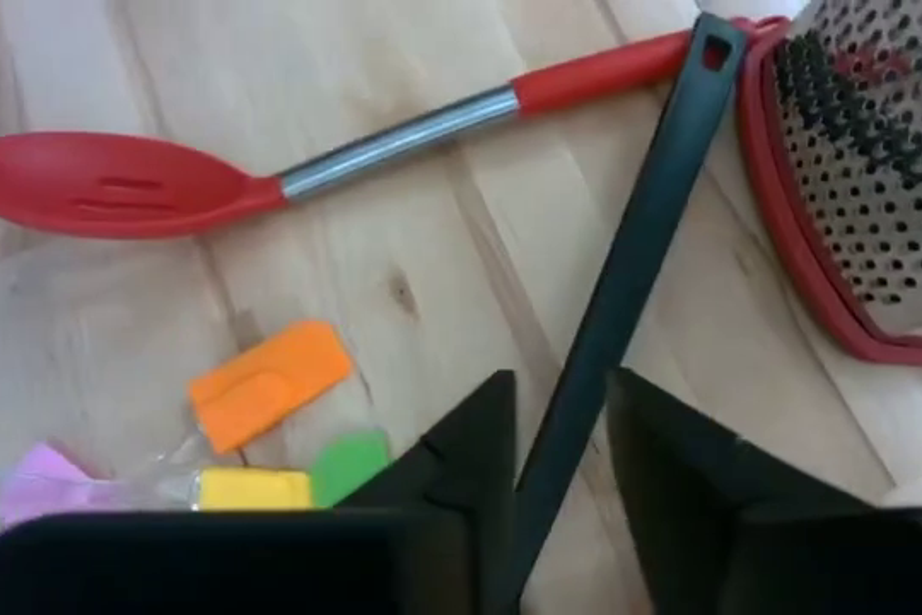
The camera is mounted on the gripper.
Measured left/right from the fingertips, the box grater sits 10.1 centimeters right.
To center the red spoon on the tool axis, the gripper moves 17.9 centimeters left and 2.4 centimeters up.
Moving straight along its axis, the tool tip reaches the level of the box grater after 7.6 centimeters.
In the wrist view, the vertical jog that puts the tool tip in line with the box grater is 5.7 centimeters up.
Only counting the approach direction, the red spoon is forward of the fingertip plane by 12.1 centimeters.
